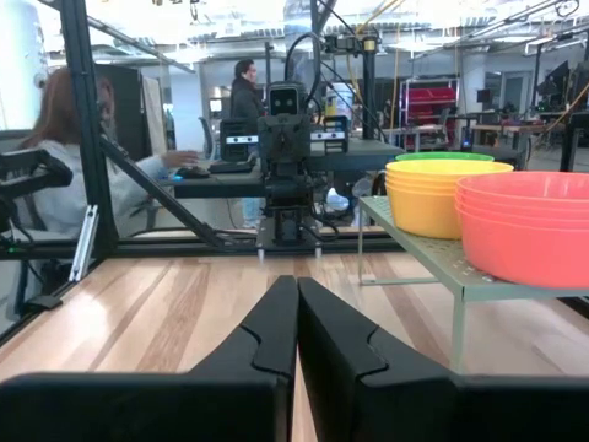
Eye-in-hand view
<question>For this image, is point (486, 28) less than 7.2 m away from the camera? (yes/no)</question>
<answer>yes</answer>
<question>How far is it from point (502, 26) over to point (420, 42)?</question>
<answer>0.80 m</answer>
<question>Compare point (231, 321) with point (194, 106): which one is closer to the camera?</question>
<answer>point (231, 321)</answer>
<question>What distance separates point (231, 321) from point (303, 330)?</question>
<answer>0.45 m</answer>
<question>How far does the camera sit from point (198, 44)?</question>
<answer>3.87 m</answer>
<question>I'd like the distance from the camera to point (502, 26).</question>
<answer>4.08 m</answer>
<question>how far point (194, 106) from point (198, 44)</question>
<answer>0.59 m</answer>
